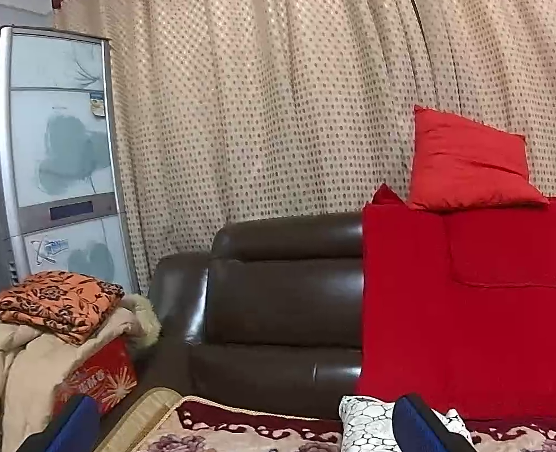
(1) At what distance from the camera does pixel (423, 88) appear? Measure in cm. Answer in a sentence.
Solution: Looking through the camera, pixel (423, 88) is about 102.6 centimeters away.
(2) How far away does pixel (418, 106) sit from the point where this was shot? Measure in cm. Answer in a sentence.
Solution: Pixel (418, 106) has a depth from the camera of 103.9 centimeters.
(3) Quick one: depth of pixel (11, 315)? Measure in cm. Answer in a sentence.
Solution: From the viewpoint of this photo, pixel (11, 315) is 54.4 centimeters away.
